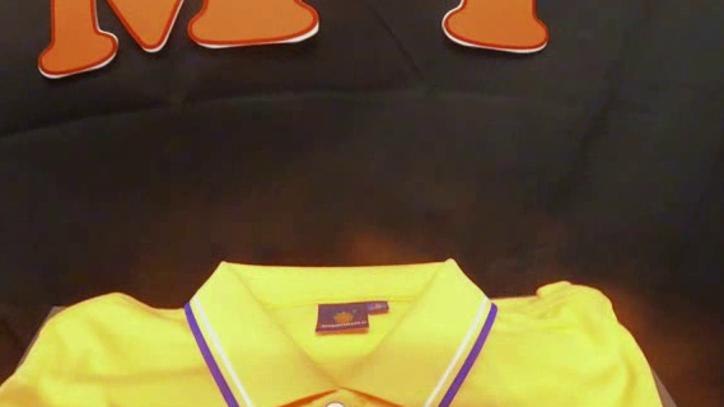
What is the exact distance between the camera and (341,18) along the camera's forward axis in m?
0.466

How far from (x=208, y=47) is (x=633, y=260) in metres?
0.923

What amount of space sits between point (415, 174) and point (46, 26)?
58.9 centimetres

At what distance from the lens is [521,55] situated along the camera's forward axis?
1.705 feet

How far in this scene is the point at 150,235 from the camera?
580 mm

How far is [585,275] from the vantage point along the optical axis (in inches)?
30.06

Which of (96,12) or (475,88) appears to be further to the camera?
(475,88)

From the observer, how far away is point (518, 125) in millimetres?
575

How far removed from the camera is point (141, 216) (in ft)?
1.836

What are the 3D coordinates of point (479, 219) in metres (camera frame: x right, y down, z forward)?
(0.191, 0.026, 0.653)

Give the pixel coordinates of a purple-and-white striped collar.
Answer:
(219, 363)

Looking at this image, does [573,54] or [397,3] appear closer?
[397,3]

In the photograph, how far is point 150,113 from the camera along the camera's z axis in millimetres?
482

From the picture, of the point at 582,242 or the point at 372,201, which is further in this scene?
the point at 582,242

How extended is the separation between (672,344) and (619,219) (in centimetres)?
51.5

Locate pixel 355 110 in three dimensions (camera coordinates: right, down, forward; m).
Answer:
(-0.007, -0.144, 0.535)

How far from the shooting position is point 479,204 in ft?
2.090

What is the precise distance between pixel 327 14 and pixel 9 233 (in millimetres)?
656
